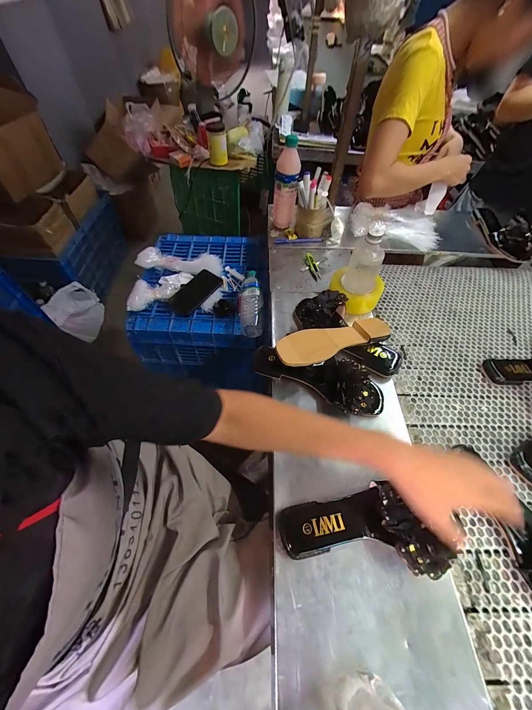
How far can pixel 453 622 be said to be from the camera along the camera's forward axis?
332 mm

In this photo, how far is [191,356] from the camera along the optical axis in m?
0.813

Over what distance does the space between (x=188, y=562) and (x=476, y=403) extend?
61.7 cm

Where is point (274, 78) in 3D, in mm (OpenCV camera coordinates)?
(41, -1380, 1314)

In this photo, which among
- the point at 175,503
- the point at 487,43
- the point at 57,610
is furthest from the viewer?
the point at 487,43

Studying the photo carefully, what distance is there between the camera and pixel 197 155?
1.278 meters

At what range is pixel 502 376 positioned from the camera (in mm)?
566

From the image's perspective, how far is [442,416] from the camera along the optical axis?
52.7 centimetres

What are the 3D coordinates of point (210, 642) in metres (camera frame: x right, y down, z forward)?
(-0.078, 0.404, 0.369)

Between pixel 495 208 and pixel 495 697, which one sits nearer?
pixel 495 697

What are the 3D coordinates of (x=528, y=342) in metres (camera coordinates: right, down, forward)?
(0.646, -0.030, 0.647)

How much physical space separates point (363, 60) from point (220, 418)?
73.6 centimetres

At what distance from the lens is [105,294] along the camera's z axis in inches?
66.95

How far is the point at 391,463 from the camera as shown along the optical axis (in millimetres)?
329

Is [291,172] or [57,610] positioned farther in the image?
[291,172]

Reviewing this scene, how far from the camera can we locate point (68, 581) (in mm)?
204

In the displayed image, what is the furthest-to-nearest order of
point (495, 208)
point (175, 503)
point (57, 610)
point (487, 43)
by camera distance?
1. point (495, 208)
2. point (487, 43)
3. point (175, 503)
4. point (57, 610)

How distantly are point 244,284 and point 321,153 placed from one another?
91.1 cm

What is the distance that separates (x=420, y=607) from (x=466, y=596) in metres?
0.090

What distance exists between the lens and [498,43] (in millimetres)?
602

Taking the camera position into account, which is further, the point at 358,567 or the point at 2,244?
the point at 2,244

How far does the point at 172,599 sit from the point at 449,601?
375 mm

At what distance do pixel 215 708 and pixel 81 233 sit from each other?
1996mm
